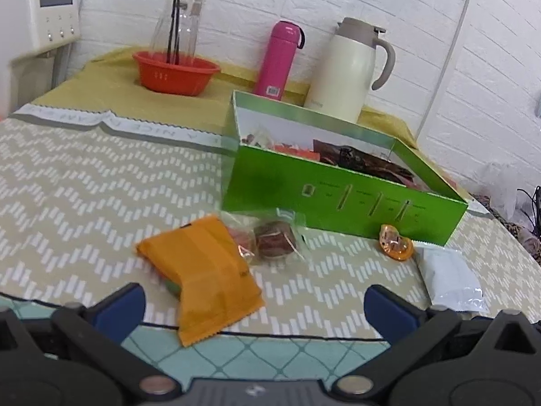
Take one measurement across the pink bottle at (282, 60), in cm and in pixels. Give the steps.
Actual size ≈ 6.4 cm
Opposite edges: (264, 55), (292, 64)
Size in the image = sqrt((292 - 264)^2 + (64 - 55)^2) = 29 px
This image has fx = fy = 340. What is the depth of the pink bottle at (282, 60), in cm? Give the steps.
Distance = focal length * actual size / size in the image = 340 * 6.4 / 29 = 75.0 cm
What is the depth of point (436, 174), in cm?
40.9
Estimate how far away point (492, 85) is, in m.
0.83
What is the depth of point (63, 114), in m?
0.41
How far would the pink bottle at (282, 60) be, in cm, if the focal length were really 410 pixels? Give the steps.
Distance = focal length * actual size / size in the image = 410 * 6.4 / 29 = 90.5 cm
